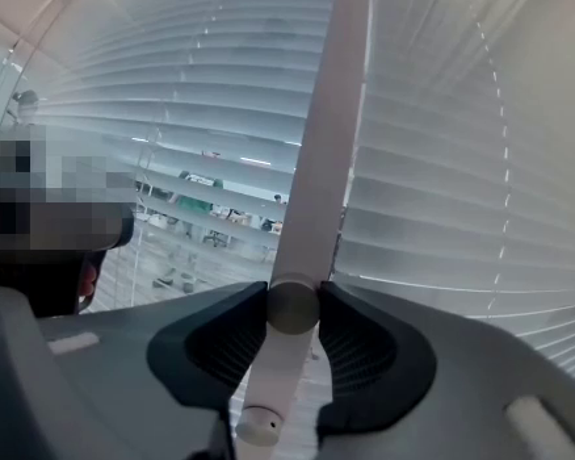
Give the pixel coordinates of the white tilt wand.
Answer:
(356,137)

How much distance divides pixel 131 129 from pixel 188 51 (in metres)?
0.109

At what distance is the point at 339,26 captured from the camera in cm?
9.3

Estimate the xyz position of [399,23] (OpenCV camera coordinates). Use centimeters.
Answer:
(11.8, -20.5, 11.6)

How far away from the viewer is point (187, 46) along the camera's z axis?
0.498ft

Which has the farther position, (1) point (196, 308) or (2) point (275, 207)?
(2) point (275, 207)

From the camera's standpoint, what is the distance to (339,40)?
0.095 meters

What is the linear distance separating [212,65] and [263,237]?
0.178 metres

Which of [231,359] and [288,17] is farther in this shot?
[288,17]

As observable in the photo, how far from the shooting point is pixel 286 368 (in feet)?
0.403

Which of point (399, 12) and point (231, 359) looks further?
point (399, 12)

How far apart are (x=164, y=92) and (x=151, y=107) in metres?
0.021

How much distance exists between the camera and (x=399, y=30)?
117mm

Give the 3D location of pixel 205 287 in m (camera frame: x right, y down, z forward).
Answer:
(-0.070, 0.051, 0.167)

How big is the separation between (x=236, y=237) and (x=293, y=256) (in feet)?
0.205

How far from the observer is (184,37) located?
0.497 feet

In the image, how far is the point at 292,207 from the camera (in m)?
0.112

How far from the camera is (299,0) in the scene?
5.09 inches
